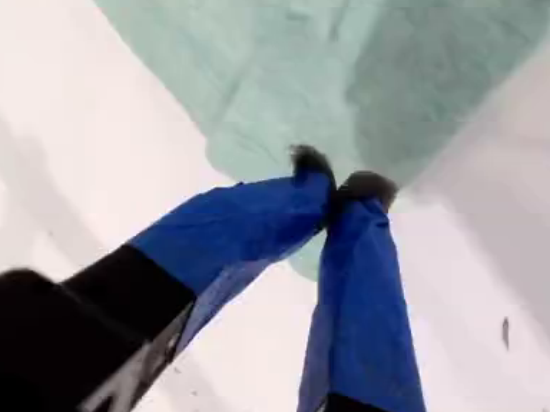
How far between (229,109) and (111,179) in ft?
0.330

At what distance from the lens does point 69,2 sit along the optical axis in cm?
35.6

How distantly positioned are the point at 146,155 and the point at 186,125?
1.33 inches

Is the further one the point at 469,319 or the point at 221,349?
the point at 221,349

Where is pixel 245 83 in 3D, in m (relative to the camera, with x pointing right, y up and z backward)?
(-0.011, 0.049, -0.289)

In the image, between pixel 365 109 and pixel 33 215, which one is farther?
pixel 33 215

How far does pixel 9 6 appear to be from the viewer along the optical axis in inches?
15.16

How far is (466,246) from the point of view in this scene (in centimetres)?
25.4

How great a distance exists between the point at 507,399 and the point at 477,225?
6.9 cm

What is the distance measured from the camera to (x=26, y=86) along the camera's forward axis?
0.395m

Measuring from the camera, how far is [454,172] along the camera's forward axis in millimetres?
251

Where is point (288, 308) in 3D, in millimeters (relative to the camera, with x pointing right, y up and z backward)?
(6, -46, -314)

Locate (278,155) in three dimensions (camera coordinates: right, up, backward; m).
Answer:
(0.002, 0.020, -0.287)

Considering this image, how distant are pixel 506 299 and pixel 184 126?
0.164m

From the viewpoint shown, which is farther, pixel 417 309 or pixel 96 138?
pixel 96 138

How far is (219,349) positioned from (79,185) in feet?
0.391

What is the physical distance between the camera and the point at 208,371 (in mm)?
362

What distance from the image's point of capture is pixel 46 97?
0.386 meters

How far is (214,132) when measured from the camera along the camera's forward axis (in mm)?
313

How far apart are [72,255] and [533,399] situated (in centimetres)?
26.8

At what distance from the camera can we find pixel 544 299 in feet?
0.786
